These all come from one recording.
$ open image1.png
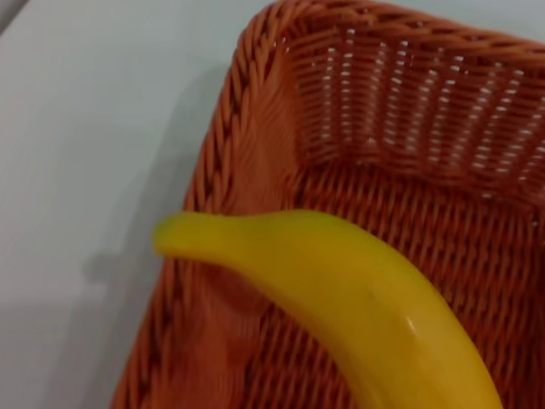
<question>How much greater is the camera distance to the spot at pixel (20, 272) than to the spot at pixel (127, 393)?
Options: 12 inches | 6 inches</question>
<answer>6 inches</answer>
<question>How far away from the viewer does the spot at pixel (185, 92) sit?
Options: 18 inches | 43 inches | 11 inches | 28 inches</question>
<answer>18 inches</answer>
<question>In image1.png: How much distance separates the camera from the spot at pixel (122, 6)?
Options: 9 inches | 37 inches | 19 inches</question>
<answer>19 inches</answer>
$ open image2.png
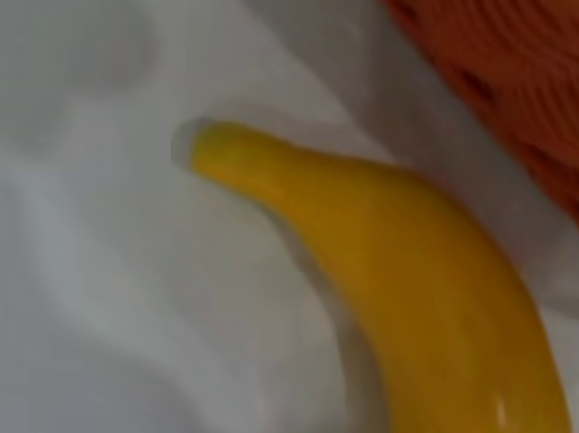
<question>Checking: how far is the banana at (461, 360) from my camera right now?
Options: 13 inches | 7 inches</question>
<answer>7 inches</answer>
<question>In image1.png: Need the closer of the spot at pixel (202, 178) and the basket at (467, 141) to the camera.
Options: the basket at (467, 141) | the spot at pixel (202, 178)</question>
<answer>the spot at pixel (202, 178)</answer>
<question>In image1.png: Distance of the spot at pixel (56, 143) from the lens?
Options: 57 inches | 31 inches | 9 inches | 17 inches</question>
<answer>17 inches</answer>
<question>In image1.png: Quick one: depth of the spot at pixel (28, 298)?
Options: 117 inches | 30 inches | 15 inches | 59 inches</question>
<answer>15 inches</answer>
